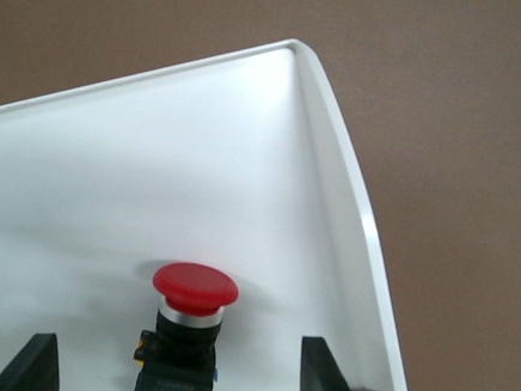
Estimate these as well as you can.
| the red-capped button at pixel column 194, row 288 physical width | 38 mm |
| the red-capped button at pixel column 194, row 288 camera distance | 202 mm |
